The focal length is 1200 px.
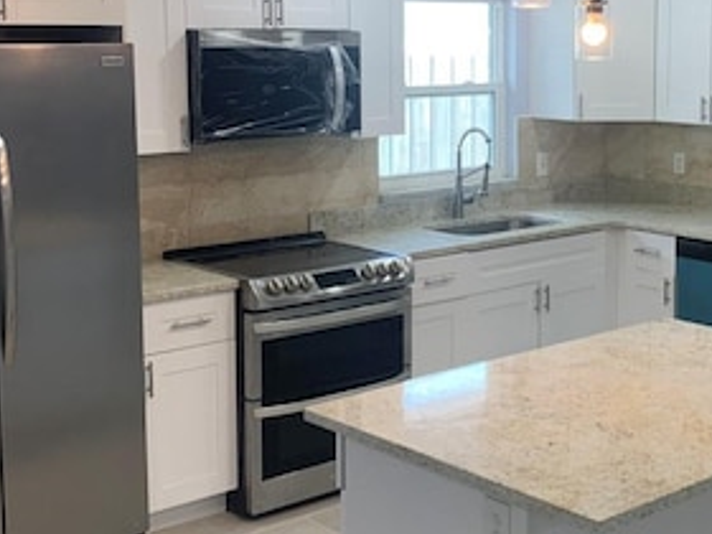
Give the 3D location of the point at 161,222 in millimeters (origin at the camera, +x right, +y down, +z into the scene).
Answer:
(-757, -181, 4886)

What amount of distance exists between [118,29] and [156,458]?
1484 mm

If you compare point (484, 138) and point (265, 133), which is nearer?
point (265, 133)

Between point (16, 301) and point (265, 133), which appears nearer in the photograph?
point (16, 301)

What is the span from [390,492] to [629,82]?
3496mm

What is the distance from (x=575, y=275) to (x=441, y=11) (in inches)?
55.8

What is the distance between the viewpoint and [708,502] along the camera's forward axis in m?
2.92

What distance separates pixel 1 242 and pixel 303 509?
159 cm

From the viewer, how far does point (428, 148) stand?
575 cm

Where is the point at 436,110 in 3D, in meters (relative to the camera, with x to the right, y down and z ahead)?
(0.38, -0.75, 5.75)

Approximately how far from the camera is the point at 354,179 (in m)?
5.40

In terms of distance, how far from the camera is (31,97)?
3786mm

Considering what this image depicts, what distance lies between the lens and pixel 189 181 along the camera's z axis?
492 centimetres

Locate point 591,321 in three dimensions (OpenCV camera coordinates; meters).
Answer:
(1.11, 0.26, 5.65)

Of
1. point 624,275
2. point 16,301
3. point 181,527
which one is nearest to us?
point 16,301

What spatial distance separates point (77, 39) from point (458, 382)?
6.00 ft

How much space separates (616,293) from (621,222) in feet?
1.16

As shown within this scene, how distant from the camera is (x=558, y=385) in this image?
10.2ft

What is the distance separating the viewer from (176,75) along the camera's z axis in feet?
14.7

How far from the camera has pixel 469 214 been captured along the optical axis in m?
5.78

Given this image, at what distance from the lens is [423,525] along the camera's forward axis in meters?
2.80

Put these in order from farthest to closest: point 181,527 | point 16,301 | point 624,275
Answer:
point 624,275, point 181,527, point 16,301

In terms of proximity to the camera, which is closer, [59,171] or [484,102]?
[59,171]
